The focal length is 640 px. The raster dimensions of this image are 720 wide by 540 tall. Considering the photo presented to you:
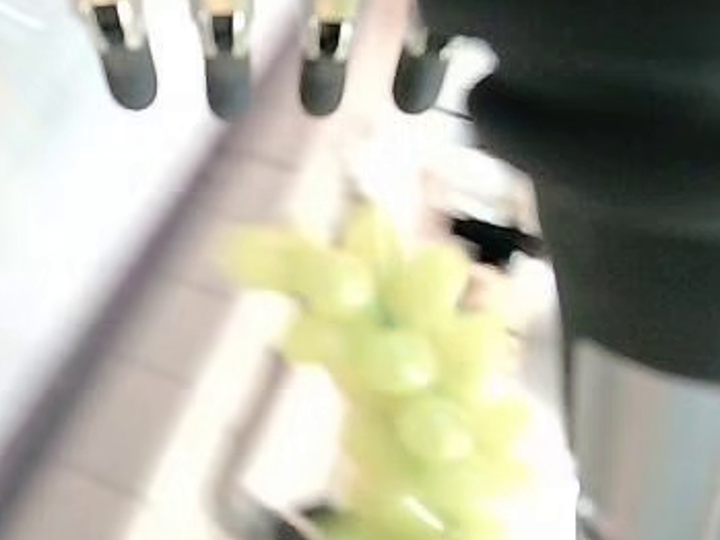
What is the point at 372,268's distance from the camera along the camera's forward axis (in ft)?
0.628

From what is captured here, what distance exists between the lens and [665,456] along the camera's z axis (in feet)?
0.351

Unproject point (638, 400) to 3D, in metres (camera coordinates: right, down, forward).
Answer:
(0.041, 0.019, 0.102)

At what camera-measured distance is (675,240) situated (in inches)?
3.09

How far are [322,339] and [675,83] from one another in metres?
0.143

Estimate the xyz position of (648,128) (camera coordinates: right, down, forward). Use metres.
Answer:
(0.028, -0.014, 0.067)

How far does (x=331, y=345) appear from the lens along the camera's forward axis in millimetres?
187

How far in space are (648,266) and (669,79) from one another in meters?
0.036

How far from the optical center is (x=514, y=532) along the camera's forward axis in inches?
7.94

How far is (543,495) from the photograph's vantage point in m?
0.215

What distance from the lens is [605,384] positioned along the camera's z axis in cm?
10.4

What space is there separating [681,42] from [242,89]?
0.606ft

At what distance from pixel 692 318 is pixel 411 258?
0.114m

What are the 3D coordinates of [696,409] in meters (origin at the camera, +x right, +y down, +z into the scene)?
(0.046, 0.020, 0.098)

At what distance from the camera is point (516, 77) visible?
0.071 m

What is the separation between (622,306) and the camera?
9.1 centimetres

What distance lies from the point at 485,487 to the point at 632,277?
0.130 meters
